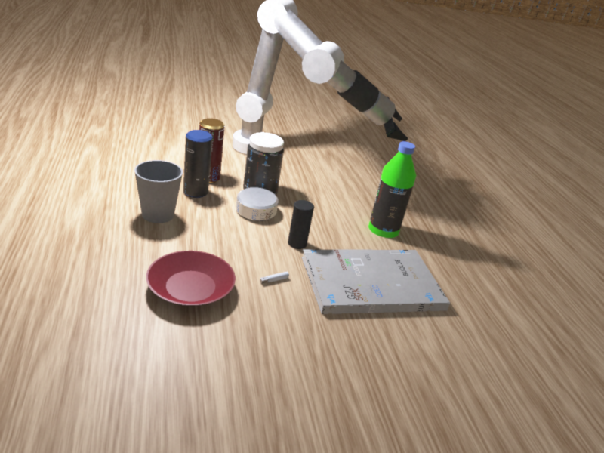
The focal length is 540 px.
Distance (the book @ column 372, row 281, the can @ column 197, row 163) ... 0.425 m
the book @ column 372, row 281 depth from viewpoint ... 0.954 m
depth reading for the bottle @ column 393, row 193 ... 1.067 m
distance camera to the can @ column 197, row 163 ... 1.089 m
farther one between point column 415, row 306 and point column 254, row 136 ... point column 254, row 136
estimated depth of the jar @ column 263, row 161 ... 1.124 m
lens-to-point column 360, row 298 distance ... 0.909 m
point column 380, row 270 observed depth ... 0.987 m
